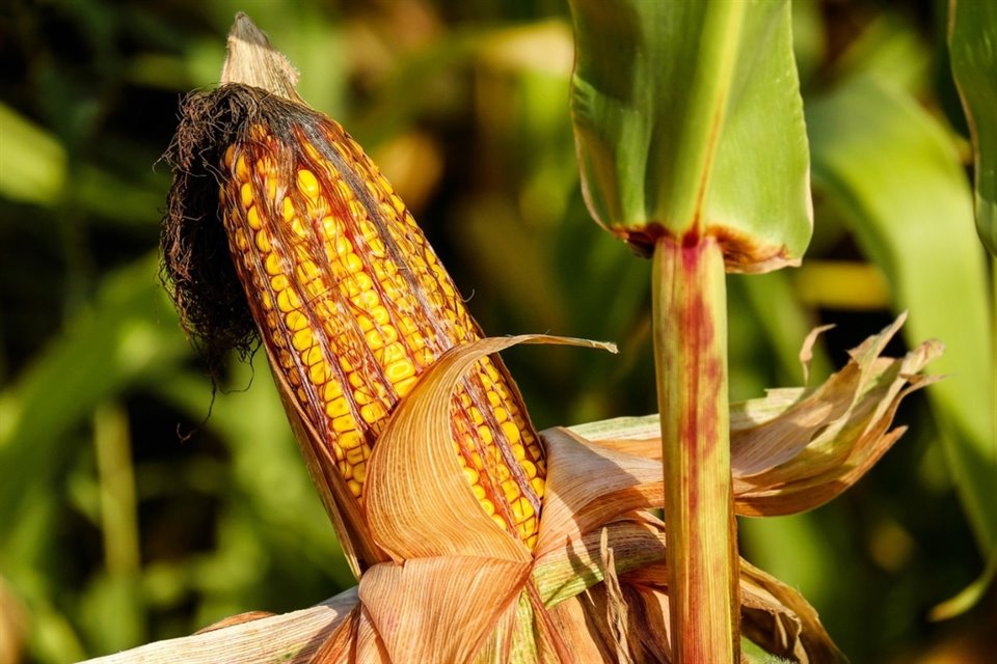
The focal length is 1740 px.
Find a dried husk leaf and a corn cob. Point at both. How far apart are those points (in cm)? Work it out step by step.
Dried husk leaf: at (433, 470), depth ≈ 51.8 cm
Corn cob: at (364, 308), depth ≈ 53.7 cm
Offset in the image plane ≈ 5.3 cm
Depth offset = 53.7 − 51.8 = 1.9 cm
Straight-line distance = √(offset in the image plane² + depth offset²) = √(5.3² + 1.9²) = 5.6 cm
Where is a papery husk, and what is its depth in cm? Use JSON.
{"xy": [801, 431], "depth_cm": 56.3}
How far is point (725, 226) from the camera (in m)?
0.48
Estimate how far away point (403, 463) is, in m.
0.52
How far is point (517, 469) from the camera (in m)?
0.55
